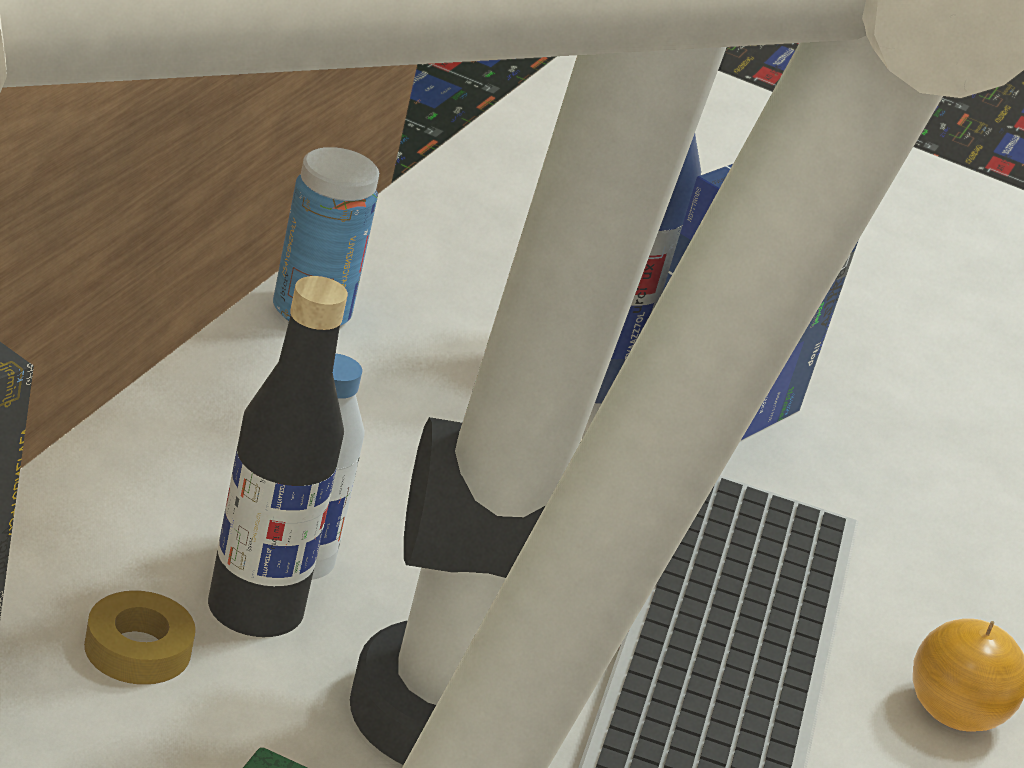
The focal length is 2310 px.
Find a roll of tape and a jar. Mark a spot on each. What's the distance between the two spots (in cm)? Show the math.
Roll of tape: pixel (136, 654), depth ≈ 133.7 cm
Jar: pixel (328, 224), depth ≈ 165.7 cm
Offset across the image ≈ 28.4 cm
Depth offset = 165.7 − 133.7 = 32.0 cm
Total distance = √(offset across the image² + depth offset²) = √(28.4² + 32.0²) = 42.8 cm
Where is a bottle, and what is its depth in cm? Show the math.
Position in the image: (283, 474)
Opposite edges: (237, 446), (336, 466)
Size in pixels = √((336 − 237)² + (466 − 446)²) = 101 px
True size ≈ 5.9 cm
Distance from the camera = focal length × true size / size in pixels = 2310 × 5.9 / 101 = 134.9 cm
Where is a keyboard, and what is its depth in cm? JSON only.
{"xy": [730, 640], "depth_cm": 148.3}
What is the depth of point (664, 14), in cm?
77.1
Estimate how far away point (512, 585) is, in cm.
93.8
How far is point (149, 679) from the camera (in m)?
1.345
